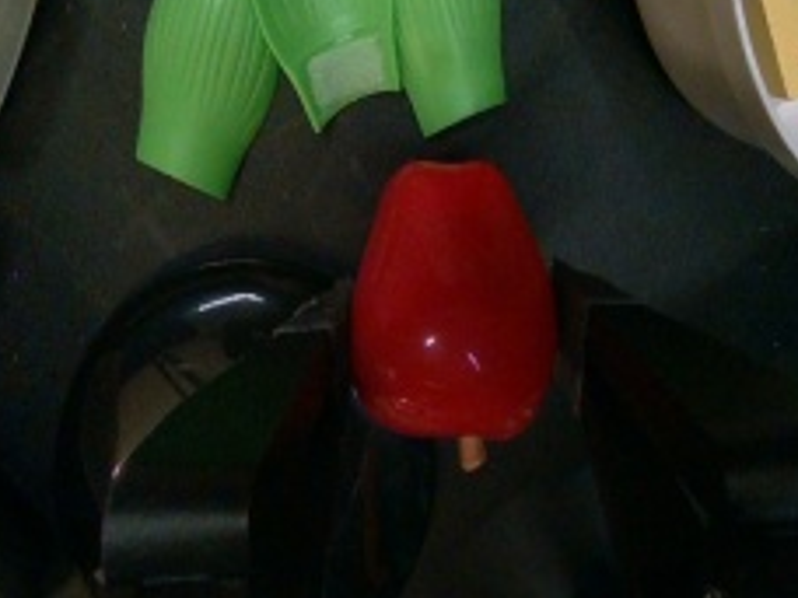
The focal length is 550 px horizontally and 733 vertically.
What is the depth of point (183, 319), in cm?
14.9
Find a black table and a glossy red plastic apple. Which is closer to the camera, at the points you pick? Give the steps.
Black table: at (82, 229), depth ≈ 14.6 cm
Glossy red plastic apple: at (453, 305), depth ≈ 11.2 cm
Comparison: 11.2 < 14.6
Answer: glossy red plastic apple
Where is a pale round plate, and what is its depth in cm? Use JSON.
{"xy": [680, 1], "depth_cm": 12.0}
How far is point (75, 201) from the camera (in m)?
0.145
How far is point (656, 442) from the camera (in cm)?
9.0
